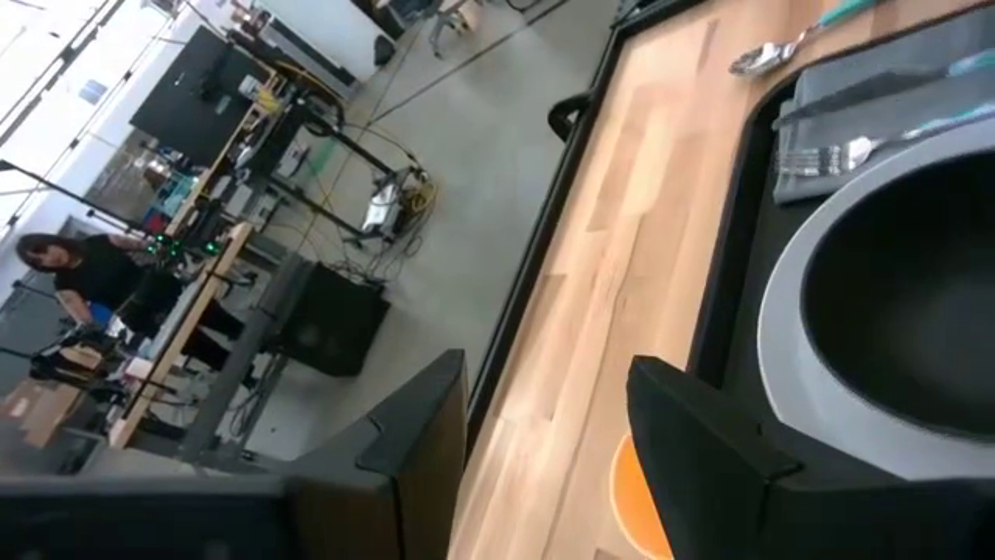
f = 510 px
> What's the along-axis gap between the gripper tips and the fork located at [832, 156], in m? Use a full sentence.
Counting only the direction the gripper points, the fork located at [832, 156] is ahead of the jaw tips by 0.306 m.
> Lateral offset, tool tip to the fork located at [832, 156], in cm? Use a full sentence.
Lining my fingers up with the fork located at [832, 156] takes a sideways move of 24.8 cm right.
